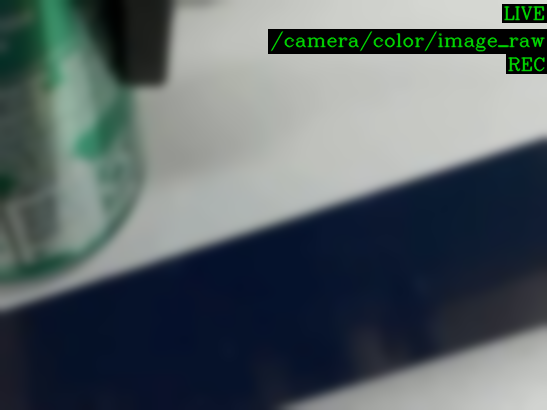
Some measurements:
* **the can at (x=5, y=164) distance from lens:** 0.148 meters.
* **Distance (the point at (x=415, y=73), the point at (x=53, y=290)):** 0.091 meters.
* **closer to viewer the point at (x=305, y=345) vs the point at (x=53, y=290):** The point at (x=53, y=290).
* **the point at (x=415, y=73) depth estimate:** 0.202 meters.
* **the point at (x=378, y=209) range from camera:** 0.196 meters.
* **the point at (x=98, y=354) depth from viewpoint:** 0.205 meters.
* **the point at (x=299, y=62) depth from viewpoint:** 0.203 meters.
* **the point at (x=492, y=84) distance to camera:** 0.201 meters.
